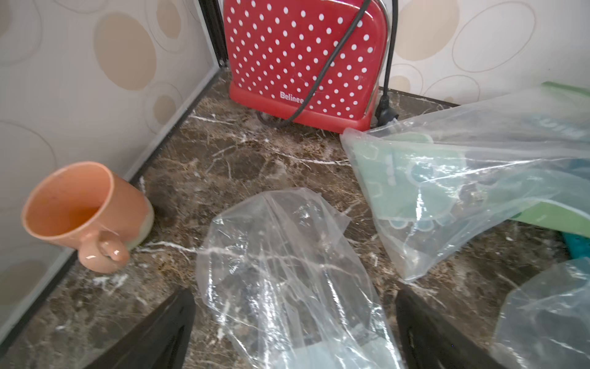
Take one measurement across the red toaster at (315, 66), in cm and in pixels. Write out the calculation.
Actual size ≈ 24.6 cm
Edge pixels: (230, 66), (382, 66)
Size in the image = 382 - 230 = 152 px
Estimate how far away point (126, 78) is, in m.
0.352
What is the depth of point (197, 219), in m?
0.312
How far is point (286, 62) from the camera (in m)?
0.314
